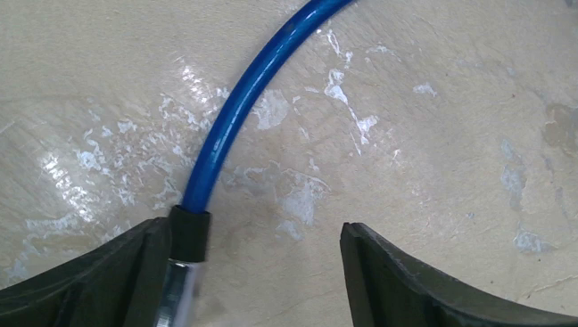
depth at the spot at pixel column 69, row 291 (cm) = 7.7
estimated depth of the spot at pixel column 133, row 83 (cm) = 17.9
the spot at pixel column 132, row 251 distance to camera (cm) = 10.9
camera-to-spot at pixel column 468, row 133 distance (cm) = 21.0
camera-to-spot at pixel column 446, row 248 distance (cm) = 21.1
